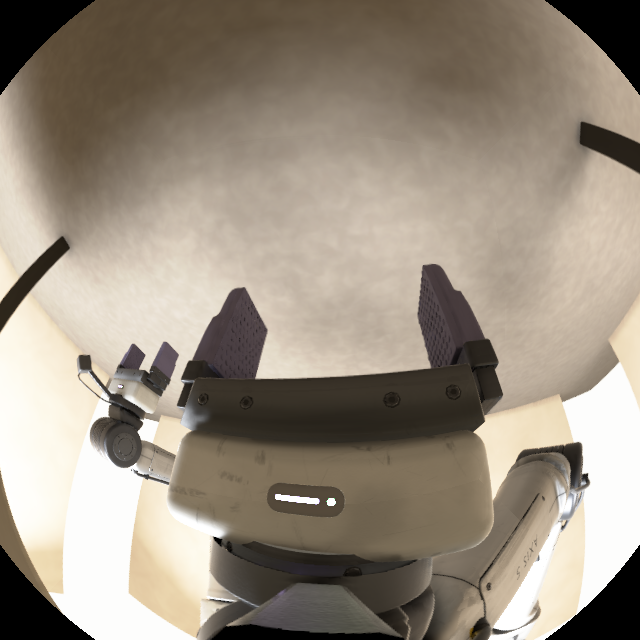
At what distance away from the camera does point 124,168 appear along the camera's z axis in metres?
0.368

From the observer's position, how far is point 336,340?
2.676ft

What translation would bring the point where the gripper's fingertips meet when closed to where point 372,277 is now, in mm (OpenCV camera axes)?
(131, -102, 478)

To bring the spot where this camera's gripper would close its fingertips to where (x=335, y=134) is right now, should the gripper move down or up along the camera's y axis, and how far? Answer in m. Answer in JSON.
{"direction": "up", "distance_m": 0.347}

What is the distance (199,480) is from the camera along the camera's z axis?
0.050 m

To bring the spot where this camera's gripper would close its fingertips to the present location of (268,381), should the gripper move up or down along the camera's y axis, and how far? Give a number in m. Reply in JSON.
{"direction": "down", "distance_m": 0.030}

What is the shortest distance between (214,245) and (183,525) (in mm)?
2222

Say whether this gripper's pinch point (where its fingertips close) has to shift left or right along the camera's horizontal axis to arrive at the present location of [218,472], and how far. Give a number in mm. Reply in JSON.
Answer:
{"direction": "left", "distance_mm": 37}

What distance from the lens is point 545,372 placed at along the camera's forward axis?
96.6 centimetres

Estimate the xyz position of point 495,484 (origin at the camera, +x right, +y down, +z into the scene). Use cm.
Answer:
(124.7, 116.9, 104.8)

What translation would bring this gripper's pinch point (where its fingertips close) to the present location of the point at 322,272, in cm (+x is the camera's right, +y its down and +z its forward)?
(-0.2, -11.4, 47.8)

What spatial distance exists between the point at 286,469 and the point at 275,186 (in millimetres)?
517

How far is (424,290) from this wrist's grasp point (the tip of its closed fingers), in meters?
0.049

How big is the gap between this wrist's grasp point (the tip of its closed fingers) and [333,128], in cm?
41.6

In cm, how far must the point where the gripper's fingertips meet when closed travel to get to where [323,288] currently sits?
52.4

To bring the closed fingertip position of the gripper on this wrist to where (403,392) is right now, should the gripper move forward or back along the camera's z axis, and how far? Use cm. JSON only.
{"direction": "back", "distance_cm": 7.1}

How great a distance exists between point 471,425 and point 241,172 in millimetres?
546

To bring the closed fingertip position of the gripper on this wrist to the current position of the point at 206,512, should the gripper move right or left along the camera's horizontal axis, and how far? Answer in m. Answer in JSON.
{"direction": "left", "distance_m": 0.039}

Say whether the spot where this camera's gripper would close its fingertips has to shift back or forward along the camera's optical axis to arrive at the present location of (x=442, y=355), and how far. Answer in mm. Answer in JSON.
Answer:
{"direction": "back", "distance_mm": 43}

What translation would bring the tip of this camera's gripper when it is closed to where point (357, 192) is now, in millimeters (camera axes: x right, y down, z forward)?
(71, -259, 314)
